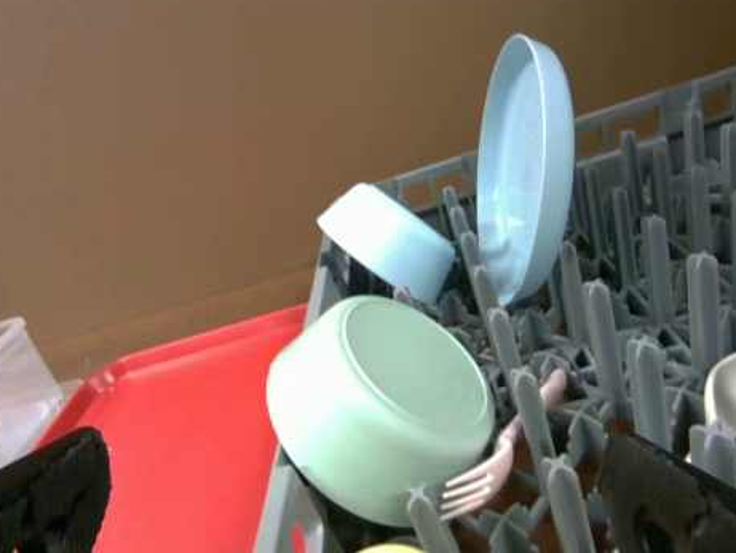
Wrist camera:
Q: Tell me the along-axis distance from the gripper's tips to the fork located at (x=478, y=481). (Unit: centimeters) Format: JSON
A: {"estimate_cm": 8.8}
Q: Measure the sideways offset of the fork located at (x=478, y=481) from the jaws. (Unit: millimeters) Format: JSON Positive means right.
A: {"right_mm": 52}
